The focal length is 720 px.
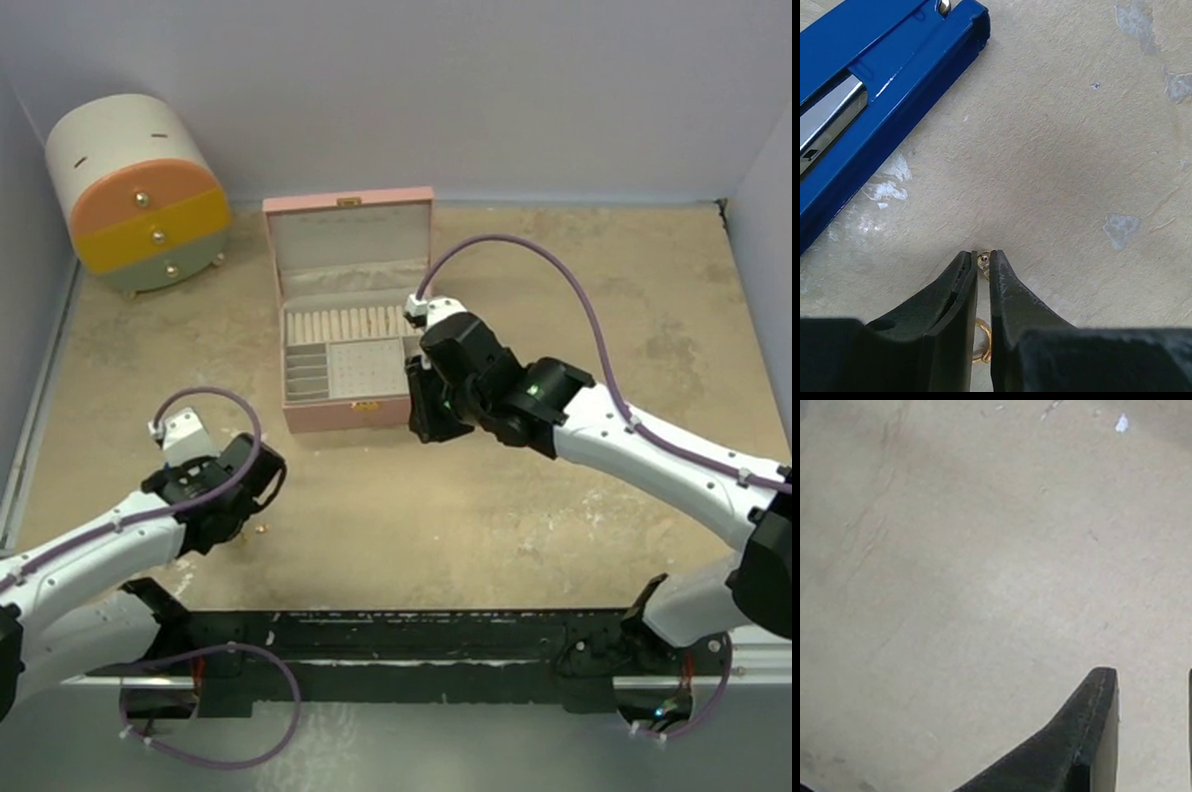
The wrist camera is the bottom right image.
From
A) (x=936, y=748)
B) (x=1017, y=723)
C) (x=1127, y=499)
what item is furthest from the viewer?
(x=936, y=748)

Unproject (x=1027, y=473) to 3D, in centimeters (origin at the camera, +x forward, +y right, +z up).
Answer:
(30.5, 1.5, 5.1)

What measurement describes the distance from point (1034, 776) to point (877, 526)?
264mm

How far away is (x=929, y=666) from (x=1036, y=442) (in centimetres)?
11.5

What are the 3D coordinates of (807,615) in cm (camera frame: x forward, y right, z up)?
(36.8, -8.6, -0.9)

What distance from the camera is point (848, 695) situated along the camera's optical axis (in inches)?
14.45

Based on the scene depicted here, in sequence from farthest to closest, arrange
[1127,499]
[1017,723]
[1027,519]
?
[1017,723] → [1027,519] → [1127,499]

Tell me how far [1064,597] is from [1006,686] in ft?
0.167

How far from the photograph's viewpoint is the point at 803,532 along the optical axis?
0.360 metres

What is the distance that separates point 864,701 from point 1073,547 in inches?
5.21

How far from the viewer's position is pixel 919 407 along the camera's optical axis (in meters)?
0.322

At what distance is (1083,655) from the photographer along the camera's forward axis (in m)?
0.309

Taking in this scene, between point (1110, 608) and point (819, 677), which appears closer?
point (1110, 608)

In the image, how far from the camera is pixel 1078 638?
1.011ft

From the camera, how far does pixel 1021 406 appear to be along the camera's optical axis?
30.1 centimetres

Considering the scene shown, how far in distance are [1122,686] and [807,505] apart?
0.168 metres

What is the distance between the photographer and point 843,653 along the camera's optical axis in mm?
363

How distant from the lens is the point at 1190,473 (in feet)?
0.900

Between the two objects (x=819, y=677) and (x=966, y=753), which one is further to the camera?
(x=819, y=677)

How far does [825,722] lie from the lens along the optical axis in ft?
1.233

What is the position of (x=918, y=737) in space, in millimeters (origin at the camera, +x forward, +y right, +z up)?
(354, -35, -67)

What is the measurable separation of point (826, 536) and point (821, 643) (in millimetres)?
52
